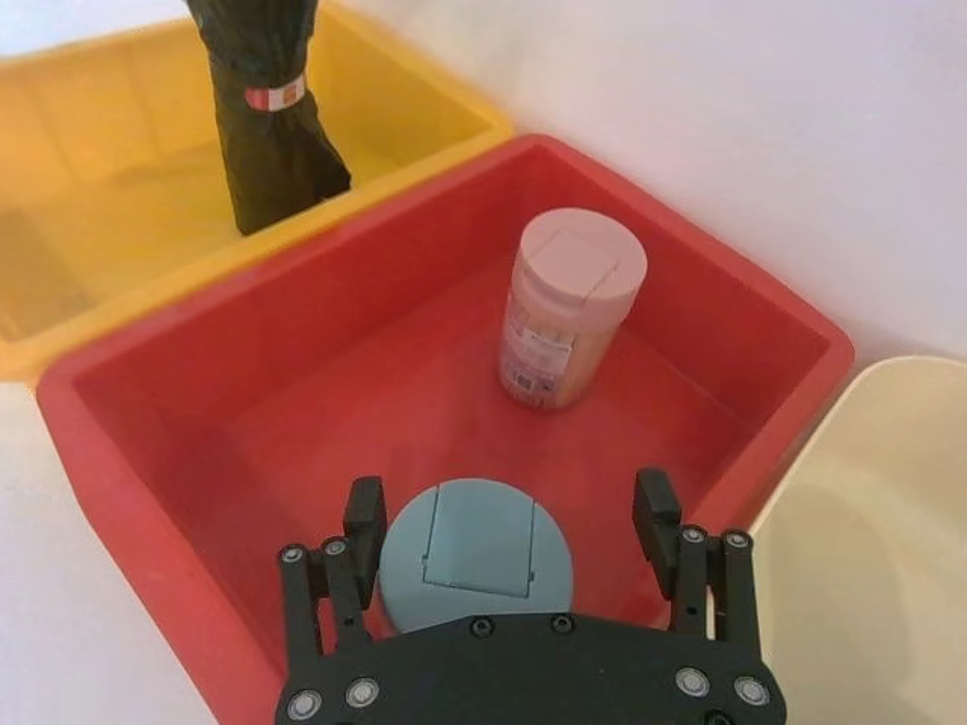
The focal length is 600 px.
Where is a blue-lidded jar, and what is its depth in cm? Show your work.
Location: (475, 553)
Edge pixels: (380, 562), (564, 538)
Size in the image = sqrt((564 - 380)**2 + (562 - 538)**2) = 186 px
Real size ~ 4.9 cm
Depth = focal length * real size / size in the image = 600 * 4.9 / 186 = 15.8 cm
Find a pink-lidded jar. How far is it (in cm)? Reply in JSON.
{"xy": [567, 308], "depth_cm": 21.8}
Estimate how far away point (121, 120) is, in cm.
31.3
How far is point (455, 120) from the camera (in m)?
0.31
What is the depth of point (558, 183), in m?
0.29
